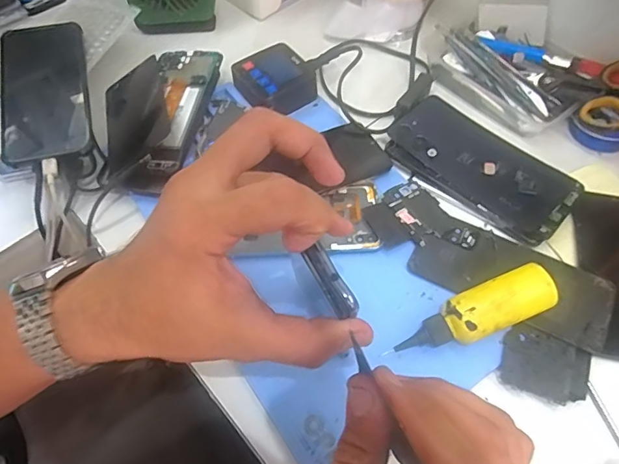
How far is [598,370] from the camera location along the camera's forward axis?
1.215 ft

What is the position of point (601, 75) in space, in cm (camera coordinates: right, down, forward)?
(28.2, -15.2, 46.5)

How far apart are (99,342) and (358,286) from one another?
0.697ft

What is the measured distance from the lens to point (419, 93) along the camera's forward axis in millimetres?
497

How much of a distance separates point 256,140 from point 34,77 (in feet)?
1.913

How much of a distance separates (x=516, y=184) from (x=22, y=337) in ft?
1.306

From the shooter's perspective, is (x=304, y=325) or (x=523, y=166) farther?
(x=523, y=166)

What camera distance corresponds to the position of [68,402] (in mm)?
1102

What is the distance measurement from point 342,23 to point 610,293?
0.393 metres

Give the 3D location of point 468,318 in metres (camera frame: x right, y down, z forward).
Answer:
(0.115, 0.062, 0.347)

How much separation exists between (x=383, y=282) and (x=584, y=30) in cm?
35.2

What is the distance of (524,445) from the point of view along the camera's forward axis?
0.217 meters

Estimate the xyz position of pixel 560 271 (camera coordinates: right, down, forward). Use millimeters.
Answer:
(210, 34, 404)

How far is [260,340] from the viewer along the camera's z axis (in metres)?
0.223

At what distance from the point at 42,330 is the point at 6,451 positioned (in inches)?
12.20

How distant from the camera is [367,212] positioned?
431mm

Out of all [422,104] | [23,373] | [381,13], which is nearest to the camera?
[23,373]

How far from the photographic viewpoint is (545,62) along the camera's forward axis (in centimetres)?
49.5

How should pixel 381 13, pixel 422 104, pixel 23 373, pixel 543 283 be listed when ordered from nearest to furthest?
pixel 23 373
pixel 543 283
pixel 422 104
pixel 381 13

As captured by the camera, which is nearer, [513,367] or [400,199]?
[513,367]

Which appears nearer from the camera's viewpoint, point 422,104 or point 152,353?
point 152,353

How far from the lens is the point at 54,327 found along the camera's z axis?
0.245 m

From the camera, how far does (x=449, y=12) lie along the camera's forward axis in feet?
1.861
